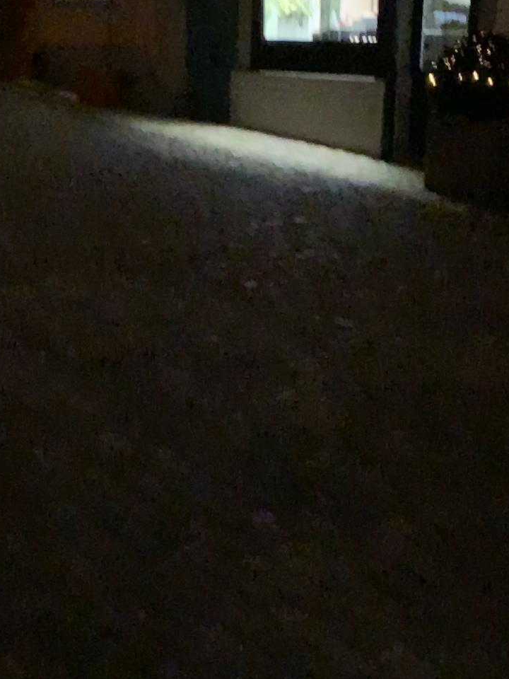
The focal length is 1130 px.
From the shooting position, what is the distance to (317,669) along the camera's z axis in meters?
2.45

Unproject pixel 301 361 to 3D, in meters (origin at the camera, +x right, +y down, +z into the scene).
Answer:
(0.18, 0.08, 4.37)

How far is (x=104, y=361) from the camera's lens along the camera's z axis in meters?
4.28

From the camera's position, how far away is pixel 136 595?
2.69m

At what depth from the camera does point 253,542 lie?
2994 mm

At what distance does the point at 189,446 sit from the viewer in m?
3.58

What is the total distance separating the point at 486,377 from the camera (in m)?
4.28

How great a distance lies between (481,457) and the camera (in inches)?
142

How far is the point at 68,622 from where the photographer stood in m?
2.56

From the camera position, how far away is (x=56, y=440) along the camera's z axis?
3.55m
